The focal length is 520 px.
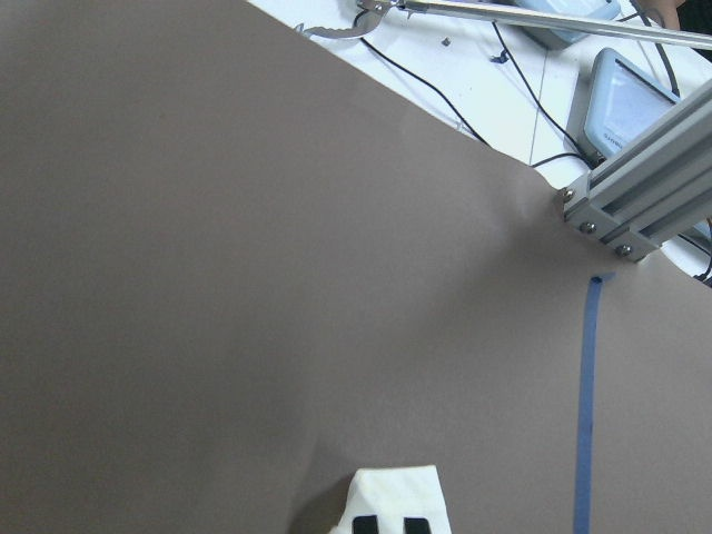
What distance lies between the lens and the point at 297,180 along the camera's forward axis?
280 mm

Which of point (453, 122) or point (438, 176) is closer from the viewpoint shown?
point (438, 176)

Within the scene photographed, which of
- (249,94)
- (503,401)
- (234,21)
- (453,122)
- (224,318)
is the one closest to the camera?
(224,318)

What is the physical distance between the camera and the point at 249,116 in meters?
0.29

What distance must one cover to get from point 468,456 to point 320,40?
406mm

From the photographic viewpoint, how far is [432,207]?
31.4 centimetres

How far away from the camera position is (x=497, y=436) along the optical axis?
259mm

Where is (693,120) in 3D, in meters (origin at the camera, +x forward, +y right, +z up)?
(0.276, 0.181, 0.080)

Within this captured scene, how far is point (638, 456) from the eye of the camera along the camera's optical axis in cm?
29.1

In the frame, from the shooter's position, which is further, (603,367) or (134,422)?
(603,367)

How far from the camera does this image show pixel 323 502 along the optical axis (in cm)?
21.0

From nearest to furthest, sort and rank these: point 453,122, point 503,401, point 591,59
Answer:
point 503,401 < point 453,122 < point 591,59

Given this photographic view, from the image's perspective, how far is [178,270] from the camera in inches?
9.05

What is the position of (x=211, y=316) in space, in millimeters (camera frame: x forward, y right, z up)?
(227, -63, -20)

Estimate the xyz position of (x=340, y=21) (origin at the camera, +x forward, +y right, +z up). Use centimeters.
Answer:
(52.8, -1.6, 25.4)

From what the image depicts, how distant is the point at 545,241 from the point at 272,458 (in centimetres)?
22.6

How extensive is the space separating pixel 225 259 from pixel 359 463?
110mm

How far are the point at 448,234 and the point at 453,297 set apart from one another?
0.04 m

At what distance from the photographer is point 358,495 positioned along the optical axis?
215 millimetres

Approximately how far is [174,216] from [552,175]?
446 millimetres

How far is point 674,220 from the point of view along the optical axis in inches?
12.87

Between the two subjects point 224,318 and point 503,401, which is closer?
point 224,318

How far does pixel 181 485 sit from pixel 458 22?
0.60m
